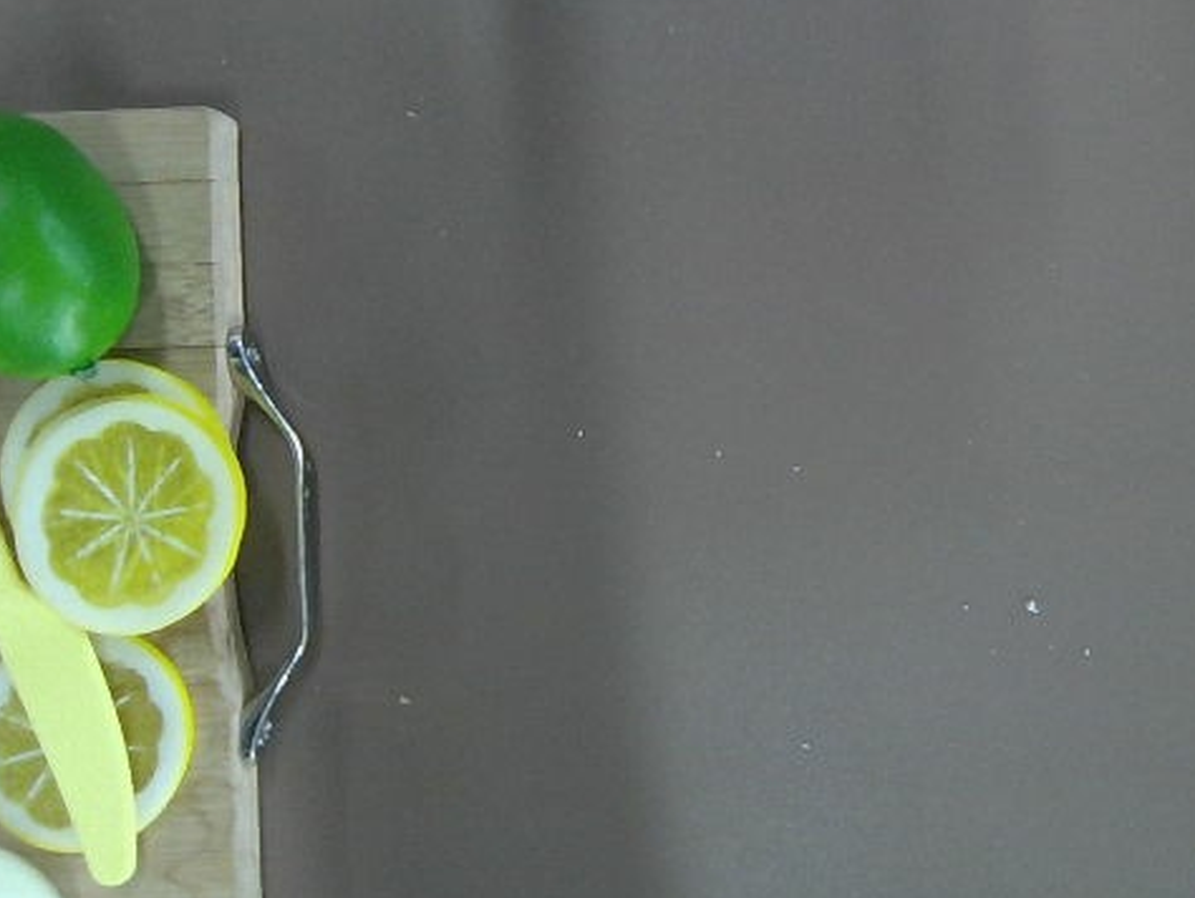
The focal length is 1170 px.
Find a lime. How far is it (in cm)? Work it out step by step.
Position in the image: (28, 238)
Opposite edges: (41, 122), (41, 377)
Size in pixels = 377 - 122 = 255 px
Physical size ≈ 6.3 cm
Depth = focal length · physical size / size in pixels = 1170 · 6.3 / 255 = 28.9 cm
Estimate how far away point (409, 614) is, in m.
0.328
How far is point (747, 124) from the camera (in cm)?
33.3
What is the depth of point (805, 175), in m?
0.333
